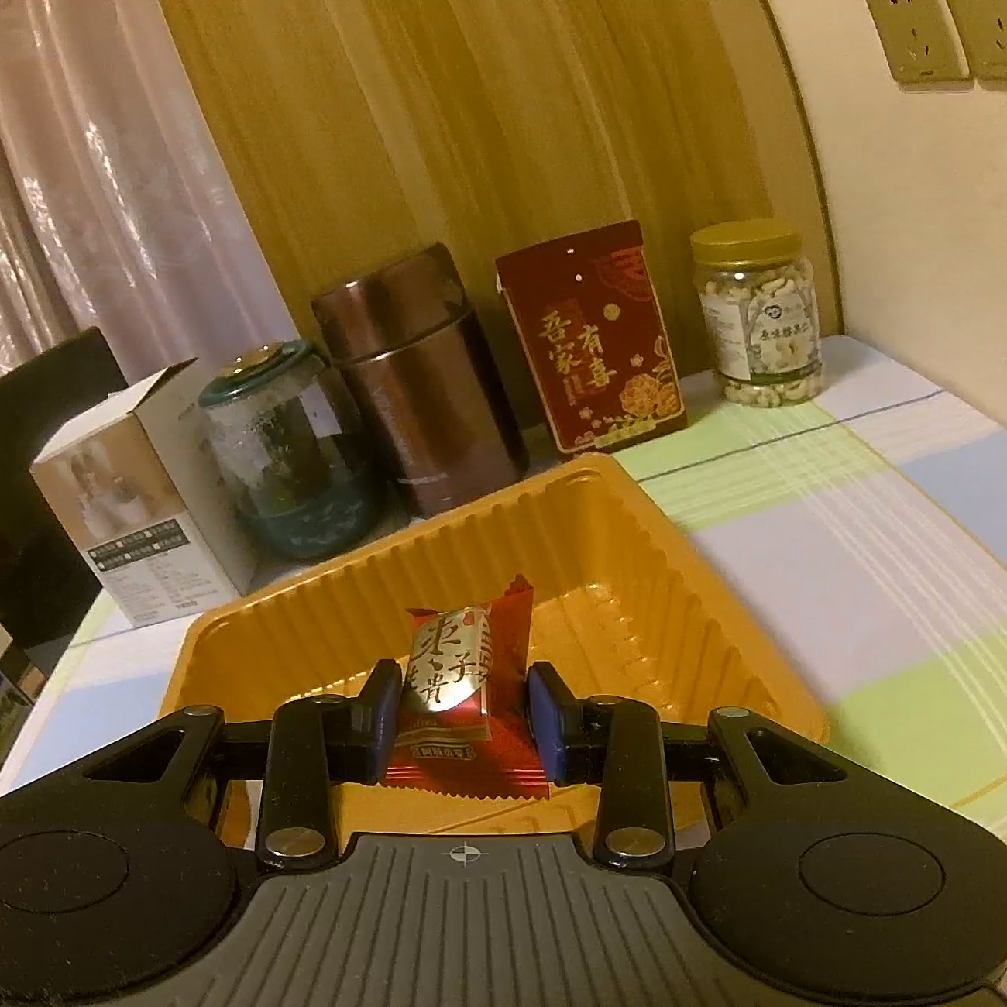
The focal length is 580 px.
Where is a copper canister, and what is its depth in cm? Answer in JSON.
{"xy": [403, 334], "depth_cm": 38.4}
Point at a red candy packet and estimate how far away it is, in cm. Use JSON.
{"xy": [463, 736], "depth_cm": 12.3}
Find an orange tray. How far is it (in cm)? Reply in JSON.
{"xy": [635, 616], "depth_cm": 28.5}
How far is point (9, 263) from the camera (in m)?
1.063
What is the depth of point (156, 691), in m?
0.395
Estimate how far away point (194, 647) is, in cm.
31.3
